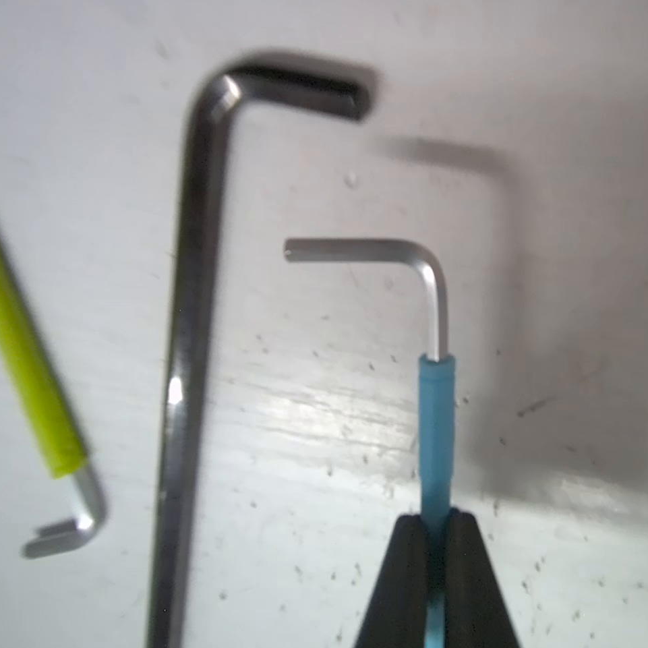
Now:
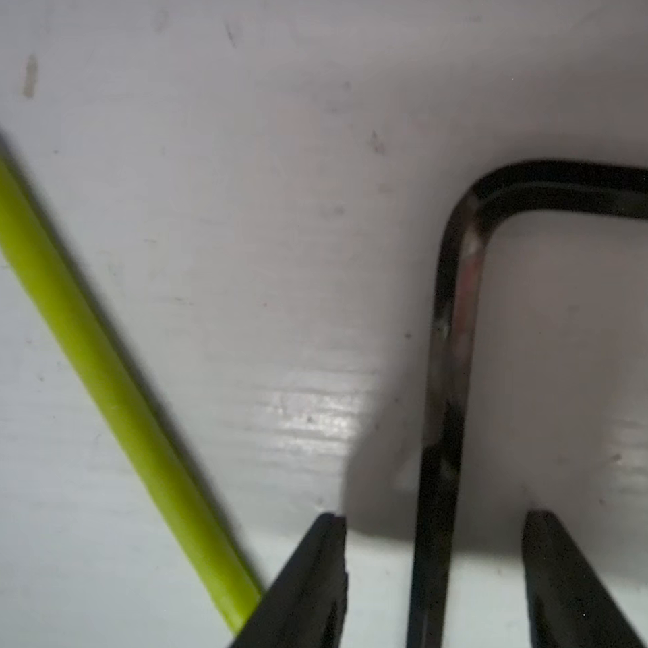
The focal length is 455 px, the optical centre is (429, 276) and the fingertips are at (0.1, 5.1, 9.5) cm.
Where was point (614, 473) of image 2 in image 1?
[324, 330]
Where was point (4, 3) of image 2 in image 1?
out of view
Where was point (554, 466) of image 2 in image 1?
[281, 320]
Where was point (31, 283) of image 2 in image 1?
out of view
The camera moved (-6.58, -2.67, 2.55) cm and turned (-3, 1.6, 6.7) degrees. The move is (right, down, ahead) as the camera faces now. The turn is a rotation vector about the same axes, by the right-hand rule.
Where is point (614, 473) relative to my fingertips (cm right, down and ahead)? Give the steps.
Match in image 1: (324, 330)
Lens distortion: small
With the camera's turn undone = (324, 330) rotated by (3, -1.6, -6.7) degrees = (317, 319)
Disparity in x = 317 − 614 = -297 px
Pixels from centre = 317 − 429 = -112 px
Depth = (focal length × move right − pixels from centre × move ahead) ÷ disparity = (455 × (-6.58) − (-112) × 2.55) ÷ (-297) = (-2993.9 − (-285.6)) ÷ (-297) = -2708.3 ÷ (-297) = 9.1 cm
Right of the camera ≈ 3.7 cm
Down from the camera ≈ 3.7 cm
From the fingertips = (right, down, depth) − fingertips = (3.7, 3.7, 9.1) − (0.1, 5.1, 9.5) = (3.6, -1.4, -0.4) cm
Would the fingertips close on that exact spot? maybe
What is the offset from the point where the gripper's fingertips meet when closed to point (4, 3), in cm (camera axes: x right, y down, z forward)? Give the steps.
Match in image 1: out of view, so can't triangulate
Depth by eye ≈ 8.2 cm
Right of the camera ≈ -7.7 cm
Down from the camera ≈ -4.6 cm
From the fingertips = (right, down, depth) − fingertips = (-7.7, -4.6, 8.2) − (0.1, 5.1, 9.5) = (-7.8, -9.7, -1.3) cm
Would the fingertips close on that exact spot? no
